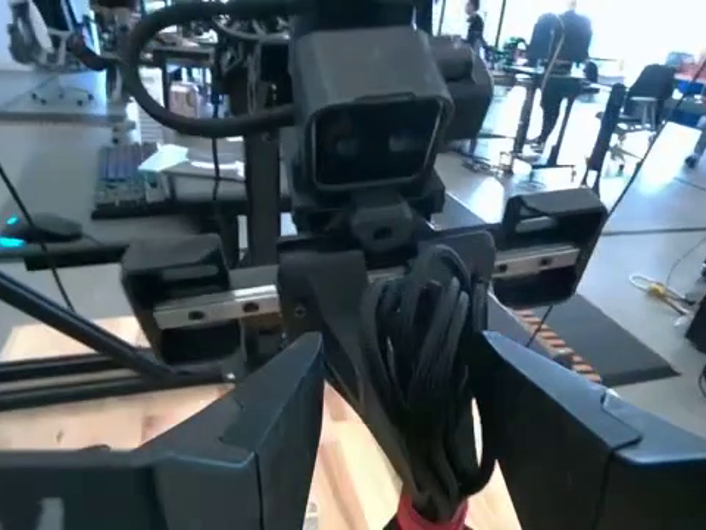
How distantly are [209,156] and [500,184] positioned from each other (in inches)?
155.63

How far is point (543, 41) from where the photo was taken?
14.559 ft

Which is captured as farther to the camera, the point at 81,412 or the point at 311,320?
the point at 81,412

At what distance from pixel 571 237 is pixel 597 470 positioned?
0.509 feet

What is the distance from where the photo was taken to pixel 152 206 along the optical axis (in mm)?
958

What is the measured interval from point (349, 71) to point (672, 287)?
3.399 m

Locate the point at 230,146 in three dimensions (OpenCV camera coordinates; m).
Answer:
(-0.288, -0.278, 1.124)

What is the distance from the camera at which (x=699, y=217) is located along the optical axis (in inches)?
161.74

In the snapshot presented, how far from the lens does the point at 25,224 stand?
31.85 inches

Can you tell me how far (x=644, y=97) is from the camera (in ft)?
14.389

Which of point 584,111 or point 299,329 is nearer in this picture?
point 299,329

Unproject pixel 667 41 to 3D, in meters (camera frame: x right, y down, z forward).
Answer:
(3.018, -2.140, 4.486)

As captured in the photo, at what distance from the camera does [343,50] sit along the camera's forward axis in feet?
0.525

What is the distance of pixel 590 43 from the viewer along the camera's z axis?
170.04 inches

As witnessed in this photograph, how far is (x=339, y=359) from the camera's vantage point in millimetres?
158

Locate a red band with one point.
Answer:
(411, 520)

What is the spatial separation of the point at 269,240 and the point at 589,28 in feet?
15.750

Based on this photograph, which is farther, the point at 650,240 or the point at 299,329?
the point at 650,240
